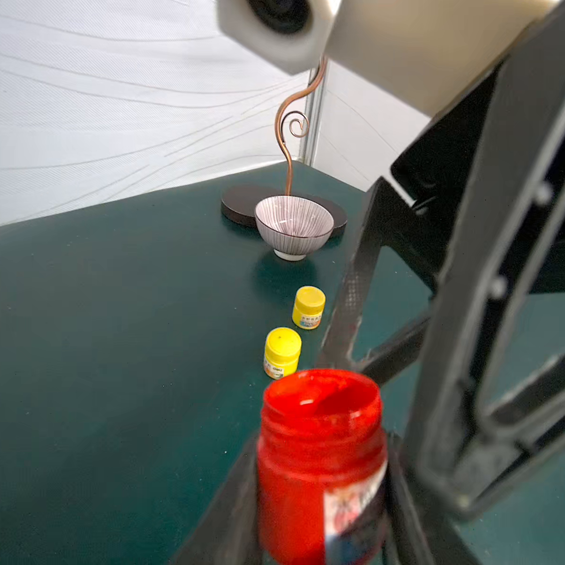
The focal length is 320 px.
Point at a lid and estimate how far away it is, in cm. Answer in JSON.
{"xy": [309, 297], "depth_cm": 34.5}
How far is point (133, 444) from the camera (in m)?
0.235
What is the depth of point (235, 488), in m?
0.075
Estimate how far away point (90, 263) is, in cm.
37.0
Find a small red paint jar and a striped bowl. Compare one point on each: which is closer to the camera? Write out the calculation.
Small red paint jar: at (321, 442), depth: about 6.9 cm
Striped bowl: at (293, 220), depth: about 48.4 cm
Depths: 6.9 < 48.4
Answer: small red paint jar
